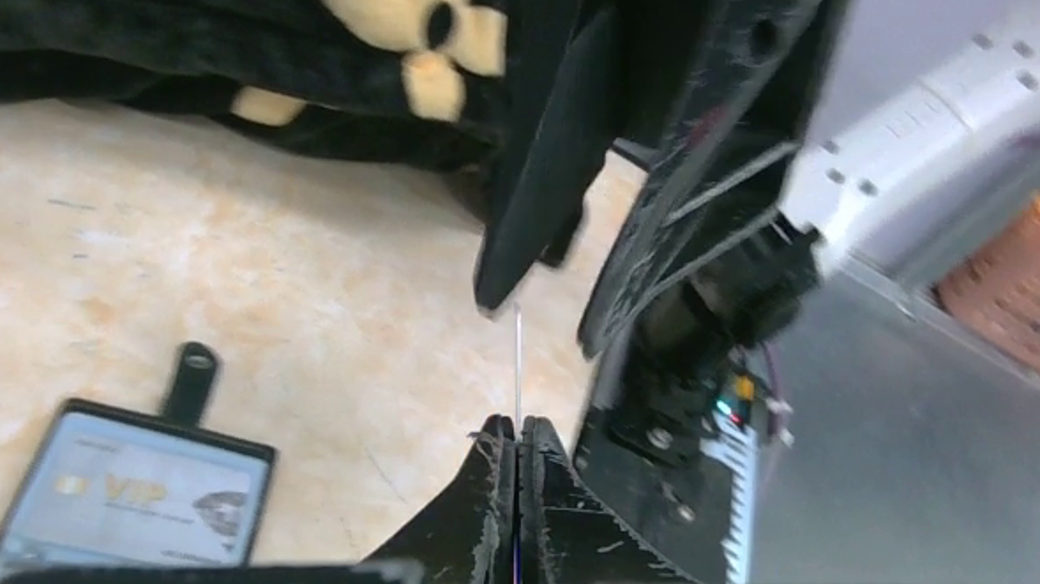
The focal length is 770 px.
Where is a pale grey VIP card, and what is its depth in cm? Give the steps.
Position in the image: (145, 496)
Endpoints: (29, 477), (253, 533)
Size in the image = √((253 - 29)² + (533 - 477)²) = 231 px
Physical size ≈ 9.9 cm
Depth = focal length × physical size / size in the image = 770 × 9.9 / 231 = 33.0 cm
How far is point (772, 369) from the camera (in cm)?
62.1
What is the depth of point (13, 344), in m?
0.374
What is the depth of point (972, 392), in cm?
75.2
